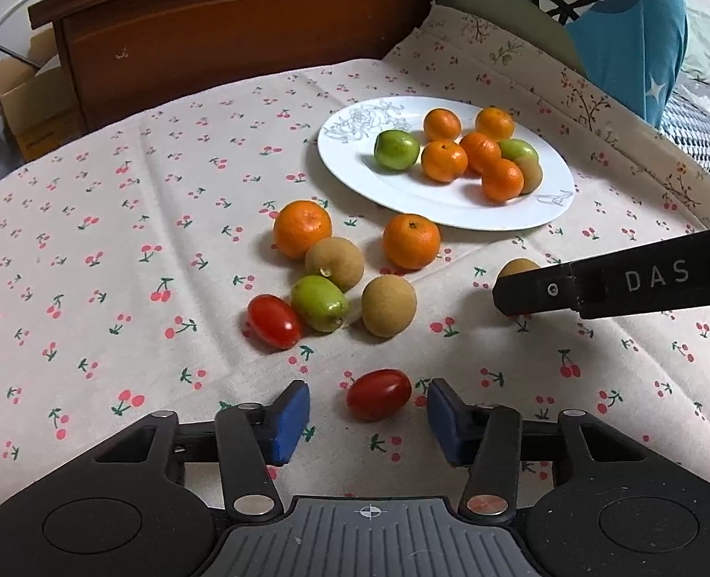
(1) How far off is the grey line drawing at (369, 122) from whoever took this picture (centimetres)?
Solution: 31.8
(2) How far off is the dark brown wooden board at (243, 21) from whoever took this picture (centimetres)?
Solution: 35.3
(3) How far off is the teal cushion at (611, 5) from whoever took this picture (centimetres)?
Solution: 22.0
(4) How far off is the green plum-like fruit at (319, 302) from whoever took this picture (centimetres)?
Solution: 17.9
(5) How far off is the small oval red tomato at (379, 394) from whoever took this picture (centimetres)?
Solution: 15.5
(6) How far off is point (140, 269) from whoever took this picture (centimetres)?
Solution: 21.0
